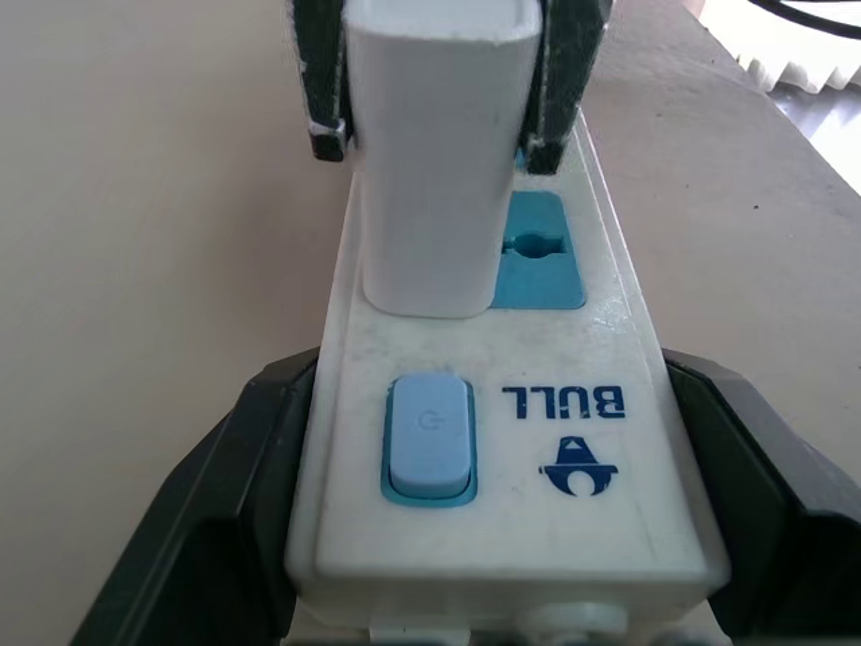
(1) How far off is the blue switch at (x=428, y=458) from whoever took this picture?
A) 3 inches
B) 6 inches
Solution: A) 3 inches
(2) Could a parallel gripper set to 1 inch close around the blue switch at (x=428, y=458)?
A) No
B) Yes
Solution: B) Yes
